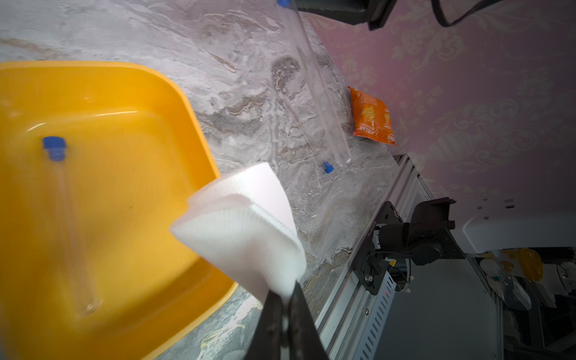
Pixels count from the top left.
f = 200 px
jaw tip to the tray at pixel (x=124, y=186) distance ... 22.5cm.
